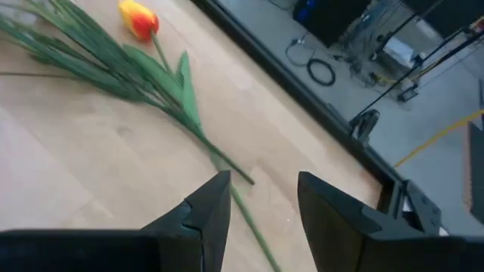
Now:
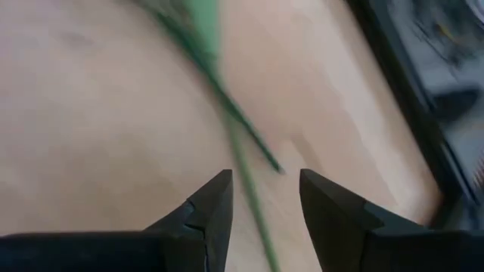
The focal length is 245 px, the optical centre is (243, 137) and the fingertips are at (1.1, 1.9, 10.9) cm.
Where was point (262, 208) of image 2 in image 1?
[249, 211]
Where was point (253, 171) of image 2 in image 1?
[236, 187]
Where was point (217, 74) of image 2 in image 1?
[202, 133]
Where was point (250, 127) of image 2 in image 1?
[230, 161]
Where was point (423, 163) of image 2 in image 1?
[363, 169]
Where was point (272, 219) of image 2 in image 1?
[257, 217]
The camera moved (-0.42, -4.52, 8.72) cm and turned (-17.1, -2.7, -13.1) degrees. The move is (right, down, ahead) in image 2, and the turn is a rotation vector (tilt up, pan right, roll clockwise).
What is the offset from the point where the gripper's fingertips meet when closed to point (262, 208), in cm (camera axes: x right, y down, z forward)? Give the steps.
Match in image 1: (249, 211)
Lens distortion: small
Without the rotation = (249, 211) rotated by (17.1, 2.7, 13.1) degrees = (252, 137)
Parallax in y = 137 - 208 = -71 px
Pixels from centre = 137 - 137 = 0 px
Depth = (focal length × move down - pixels from centre × move ahead) / parallax = (245 × (-4.52) - 0 × 8.72) / (-71) = (-1107.4 - 0) / (-71) = -1107.4 / (-71) = 15.6 cm
Right of the camera = (x - centre x) × depth / focal length = (262 - 243) × 15.6 / 245 = 1.2 cm
Down from the camera = (y - centre y) × depth / focal length = (208 - 137) × 15.6 / 245 = 4.5 cm
Offset = (right, down, depth) - fingertips = (1.2, 4.5, 15.6) - (1.1, 1.9, 10.9) = (0.1, 2.6, 4.7) cm
Between the fingers? no
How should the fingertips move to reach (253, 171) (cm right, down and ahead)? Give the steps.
Match in image 1: (236, 187)
Lens distortion: small
Without the rotation = (236, 187) rotated by (17.1, 2.7, 13.1) degrees = (245, 112)
Parallax in y = 112 - 171 = -59 px
Pixels from centre = 112 - 137 = -25 px
Depth = (focal length × move down - pixels from centre × move ahead) / parallax = (245 × (-4.52) - (-25) × 8.72) / (-59) = (-1107.4 - (-218)) / (-59) = -889.4 / (-59) = 15.1 cm
Right of the camera = (x - centre x) × depth / focal length = (253 - 243) × 15.1 / 245 = 0.6 cm
Down from the camera = (y - centre y) × depth / focal length = (171 - 137) × 15.1 / 245 = 2.1 cm
Offset = (right, down, depth) - fingertips = (0.6, 2.1, 15.1) - (1.1, 1.9, 10.9) = (-0.5, 0.2, 4.2) cm
Between the fingers? no
